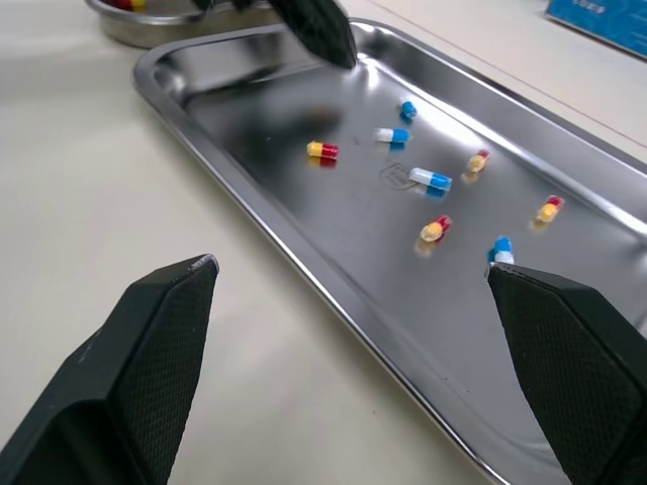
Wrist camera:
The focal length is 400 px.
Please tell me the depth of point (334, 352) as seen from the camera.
14.6 cm
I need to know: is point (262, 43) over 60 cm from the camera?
no
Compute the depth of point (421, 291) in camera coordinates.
17.1 cm
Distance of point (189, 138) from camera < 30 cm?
yes
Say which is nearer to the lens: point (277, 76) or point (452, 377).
point (452, 377)
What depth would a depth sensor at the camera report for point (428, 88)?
29.9 cm
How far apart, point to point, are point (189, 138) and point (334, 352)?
11.9 cm
